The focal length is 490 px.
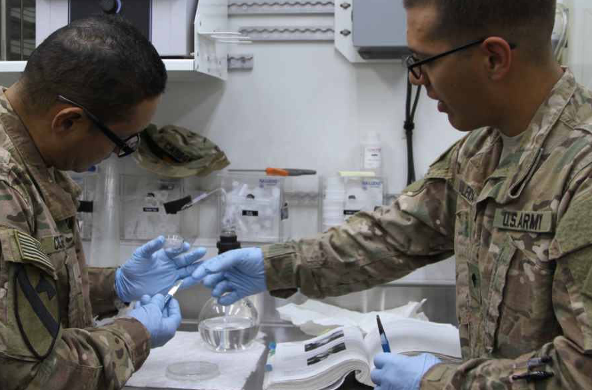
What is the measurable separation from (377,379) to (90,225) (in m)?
1.32

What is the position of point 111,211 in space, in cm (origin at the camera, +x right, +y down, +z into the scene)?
(-73, 7, 191)

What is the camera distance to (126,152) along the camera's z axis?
1.00m

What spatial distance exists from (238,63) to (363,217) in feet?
3.04

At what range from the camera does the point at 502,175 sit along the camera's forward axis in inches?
38.1

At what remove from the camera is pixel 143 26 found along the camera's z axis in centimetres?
147

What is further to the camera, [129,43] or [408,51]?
[408,51]

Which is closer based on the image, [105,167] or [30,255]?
[30,255]

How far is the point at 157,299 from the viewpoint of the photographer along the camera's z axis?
1.27 metres

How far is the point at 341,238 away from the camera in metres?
1.37

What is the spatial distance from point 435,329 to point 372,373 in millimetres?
413

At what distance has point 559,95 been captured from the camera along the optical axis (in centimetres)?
91

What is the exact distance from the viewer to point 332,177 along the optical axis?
1.88 metres

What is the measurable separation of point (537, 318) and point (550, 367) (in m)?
0.09

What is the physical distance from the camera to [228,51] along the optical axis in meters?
1.96

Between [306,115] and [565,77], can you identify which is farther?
[306,115]

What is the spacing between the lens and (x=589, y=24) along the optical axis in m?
1.60

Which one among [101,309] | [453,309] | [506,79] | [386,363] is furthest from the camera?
[453,309]

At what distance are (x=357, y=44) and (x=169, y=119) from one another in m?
0.84

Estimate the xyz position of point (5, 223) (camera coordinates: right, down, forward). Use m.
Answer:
(-0.47, 0.04, 0.78)

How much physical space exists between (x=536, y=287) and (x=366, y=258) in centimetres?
55

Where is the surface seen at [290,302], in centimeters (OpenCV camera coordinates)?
(-2, 38, 175)

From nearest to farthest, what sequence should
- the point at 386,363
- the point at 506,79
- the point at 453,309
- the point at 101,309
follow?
the point at 506,79 < the point at 386,363 < the point at 101,309 < the point at 453,309
